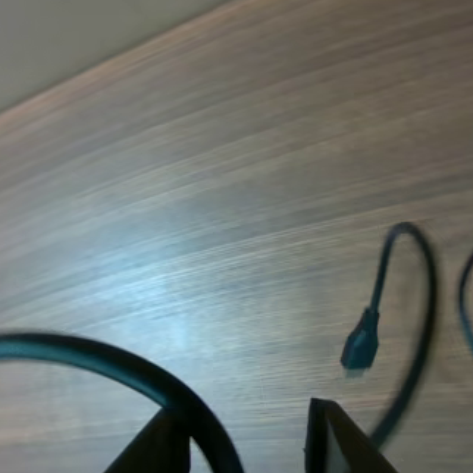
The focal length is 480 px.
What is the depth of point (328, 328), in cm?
38.2
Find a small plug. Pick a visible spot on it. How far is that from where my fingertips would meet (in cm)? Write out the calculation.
Where the fingertips would meet: pixel (254, 422), depth ≈ 9.5 cm
Small plug: pixel (359, 351), depth ≈ 37.0 cm
Ahead = object depth - fingertip depth = 37.0 - 9.5 = 27.5 cm
Right of the fingertips ≈ 8.1 cm
Down from the fingertips ≈ 4.6 cm
Distance = √(ahead² + right² + down²) = √(27.5² + 8.1² + 4.6²) = 29.0 cm
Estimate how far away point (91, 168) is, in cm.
50.2
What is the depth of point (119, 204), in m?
0.48
